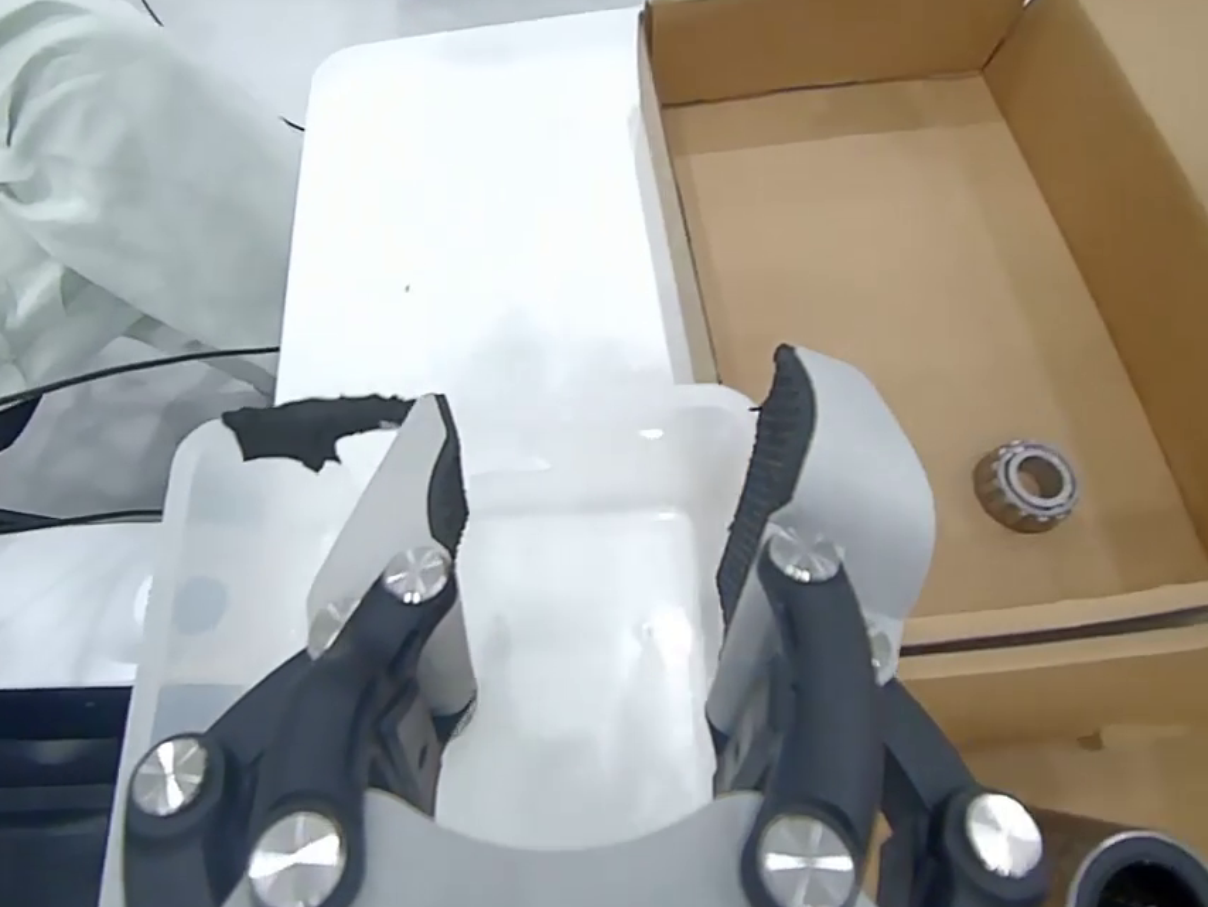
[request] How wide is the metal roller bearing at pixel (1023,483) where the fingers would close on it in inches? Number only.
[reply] 1.6
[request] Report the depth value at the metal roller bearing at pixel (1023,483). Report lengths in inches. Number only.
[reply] 11.2
